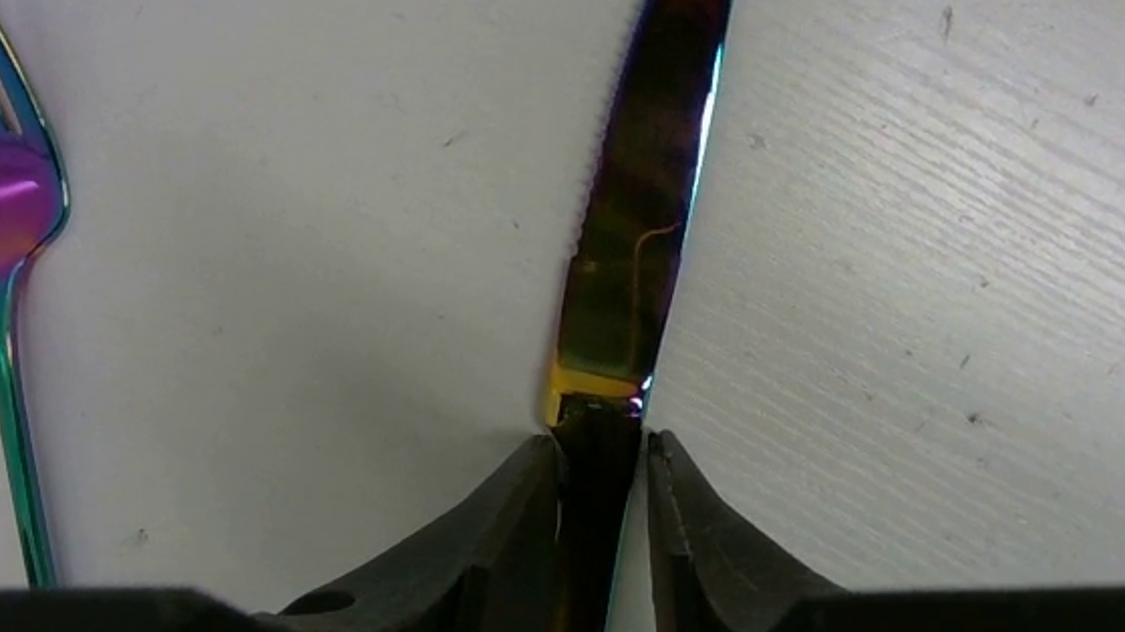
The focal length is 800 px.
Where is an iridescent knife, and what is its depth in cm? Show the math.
Position in the image: (622, 270)
Endpoints: (558, 329), (659, 348)
Span in the image = √((659 - 558)² + (348 - 329)²) = 103 px
Real span ≈ 1.9 cm
Distance = focal length · real span / span in the image = 800 · 1.9 / 103 = 14.8 cm
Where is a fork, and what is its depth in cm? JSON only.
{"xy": [25, 186], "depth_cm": 14.7}
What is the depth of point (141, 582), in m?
0.156
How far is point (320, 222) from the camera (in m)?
0.149
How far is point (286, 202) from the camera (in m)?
0.148
